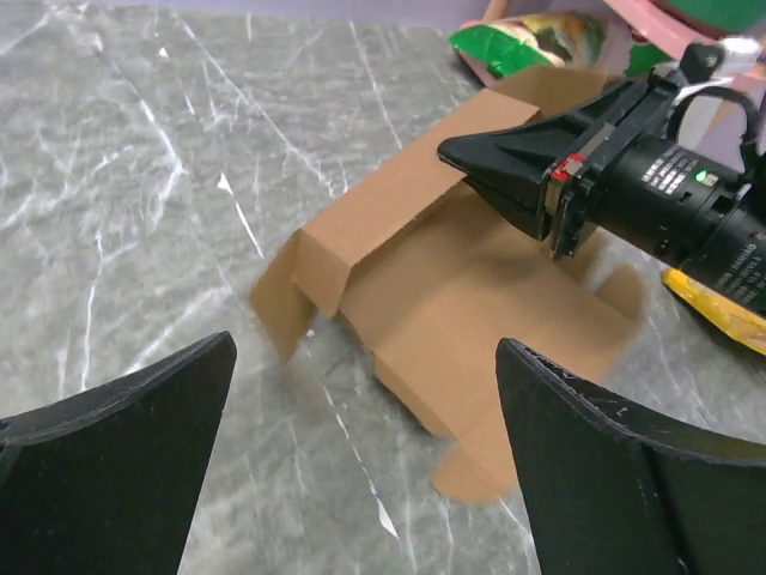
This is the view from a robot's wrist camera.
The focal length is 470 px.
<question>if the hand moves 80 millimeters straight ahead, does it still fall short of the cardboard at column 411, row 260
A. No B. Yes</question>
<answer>B</answer>
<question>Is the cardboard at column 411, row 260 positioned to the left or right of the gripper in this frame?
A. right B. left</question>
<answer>A</answer>
